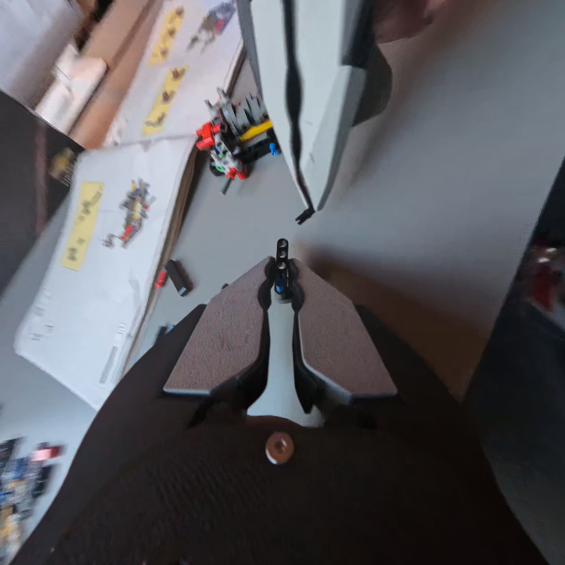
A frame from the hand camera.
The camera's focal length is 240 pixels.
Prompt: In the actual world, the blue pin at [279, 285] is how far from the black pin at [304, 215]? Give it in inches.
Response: 1.8 inches

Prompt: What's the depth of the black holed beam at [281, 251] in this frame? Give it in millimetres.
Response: 144 millimetres

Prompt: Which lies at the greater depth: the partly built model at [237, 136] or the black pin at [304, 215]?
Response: The partly built model

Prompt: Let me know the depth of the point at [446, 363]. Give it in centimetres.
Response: 11.8 centimetres

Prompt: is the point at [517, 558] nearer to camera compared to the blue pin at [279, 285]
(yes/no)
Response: Yes

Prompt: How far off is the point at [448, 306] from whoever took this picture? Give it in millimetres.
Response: 124 millimetres

